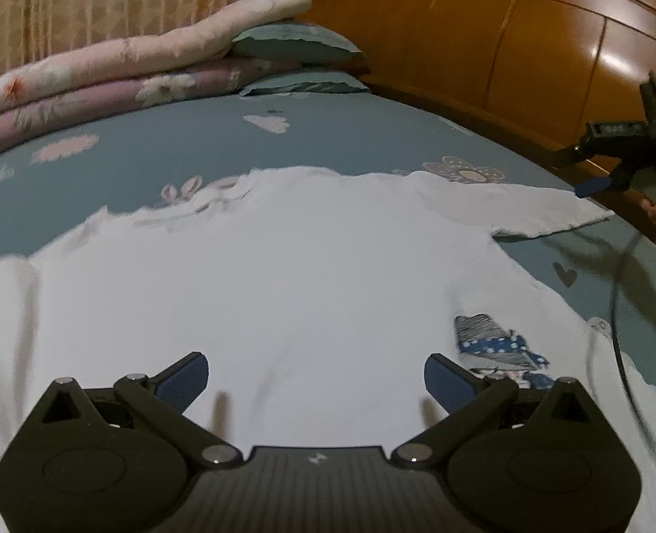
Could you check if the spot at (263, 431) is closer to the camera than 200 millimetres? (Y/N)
Y

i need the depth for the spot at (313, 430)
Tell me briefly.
Somewhere near 150 millimetres.

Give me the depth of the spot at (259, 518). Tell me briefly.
Roughly 42 millimetres.

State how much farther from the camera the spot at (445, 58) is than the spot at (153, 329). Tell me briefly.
573 millimetres more distance.

